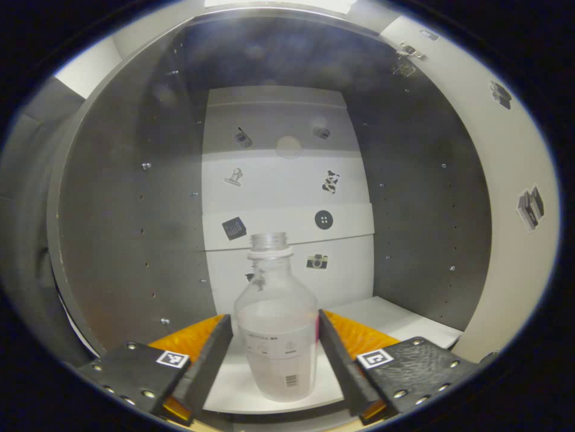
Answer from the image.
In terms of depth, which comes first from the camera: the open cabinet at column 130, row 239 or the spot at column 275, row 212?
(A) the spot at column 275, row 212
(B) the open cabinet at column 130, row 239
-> (B) the open cabinet at column 130, row 239
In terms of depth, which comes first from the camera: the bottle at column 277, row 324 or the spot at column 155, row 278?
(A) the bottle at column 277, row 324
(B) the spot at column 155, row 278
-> (A) the bottle at column 277, row 324
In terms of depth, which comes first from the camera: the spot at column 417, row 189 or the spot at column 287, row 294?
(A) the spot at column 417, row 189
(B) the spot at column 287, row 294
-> (B) the spot at column 287, row 294
